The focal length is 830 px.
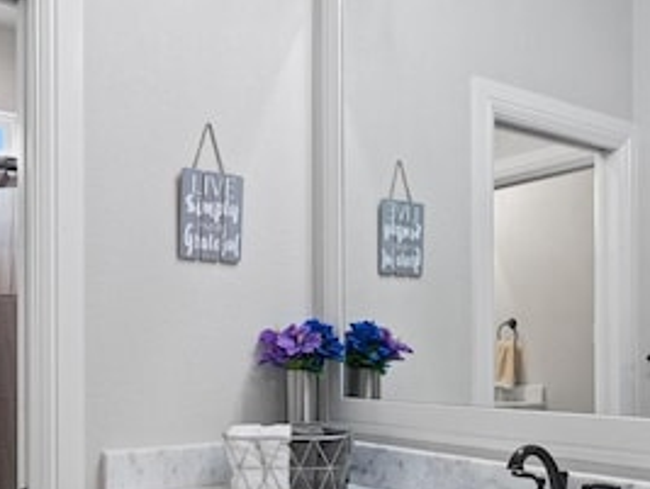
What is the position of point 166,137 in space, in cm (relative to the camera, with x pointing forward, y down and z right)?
(204, -24, -36)

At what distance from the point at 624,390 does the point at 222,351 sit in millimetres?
999

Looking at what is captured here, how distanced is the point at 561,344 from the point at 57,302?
1.06 metres

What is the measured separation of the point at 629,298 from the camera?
1.46 m

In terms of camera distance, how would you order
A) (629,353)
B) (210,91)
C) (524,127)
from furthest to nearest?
(210,91) > (524,127) > (629,353)

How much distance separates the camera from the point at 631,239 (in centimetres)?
147

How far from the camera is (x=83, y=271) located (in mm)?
1880

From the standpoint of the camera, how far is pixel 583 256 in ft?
5.18

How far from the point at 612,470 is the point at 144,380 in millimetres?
1066

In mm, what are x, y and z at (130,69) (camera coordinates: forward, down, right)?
(2013, -385, -435)

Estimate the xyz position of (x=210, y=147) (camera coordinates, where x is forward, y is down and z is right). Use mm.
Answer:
(2097, -225, -270)

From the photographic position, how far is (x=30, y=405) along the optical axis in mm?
1802

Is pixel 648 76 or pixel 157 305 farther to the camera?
pixel 157 305

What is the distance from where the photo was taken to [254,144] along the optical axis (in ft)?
7.14

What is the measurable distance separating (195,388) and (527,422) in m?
0.82

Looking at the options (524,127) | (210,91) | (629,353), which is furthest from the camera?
(210,91)

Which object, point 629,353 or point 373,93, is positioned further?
point 373,93

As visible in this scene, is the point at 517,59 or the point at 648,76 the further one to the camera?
the point at 517,59

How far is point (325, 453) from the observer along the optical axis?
1.80m

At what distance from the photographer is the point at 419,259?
6.49 feet

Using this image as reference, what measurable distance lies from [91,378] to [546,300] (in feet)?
3.29

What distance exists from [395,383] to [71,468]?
2.48ft

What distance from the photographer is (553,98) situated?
1.66 meters
